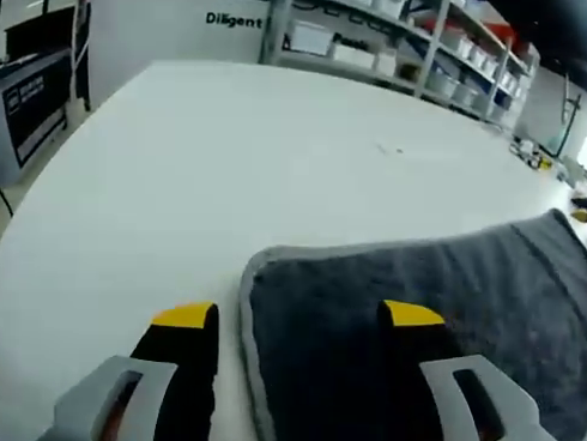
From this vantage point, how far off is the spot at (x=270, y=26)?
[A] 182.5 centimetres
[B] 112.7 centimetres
[A]

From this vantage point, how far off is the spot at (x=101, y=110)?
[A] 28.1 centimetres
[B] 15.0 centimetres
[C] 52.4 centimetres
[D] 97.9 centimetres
[A]

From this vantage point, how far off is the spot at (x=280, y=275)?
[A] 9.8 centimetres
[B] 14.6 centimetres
[B]

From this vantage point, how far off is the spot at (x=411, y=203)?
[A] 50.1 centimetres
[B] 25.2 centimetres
[B]

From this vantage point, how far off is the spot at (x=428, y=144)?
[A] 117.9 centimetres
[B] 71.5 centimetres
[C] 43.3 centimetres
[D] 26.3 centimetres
[C]

